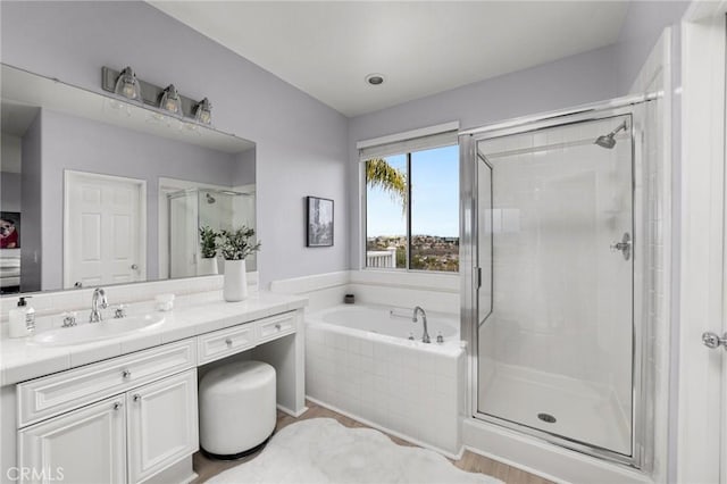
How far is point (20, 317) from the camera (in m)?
1.33
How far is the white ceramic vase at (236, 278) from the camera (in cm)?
208.2
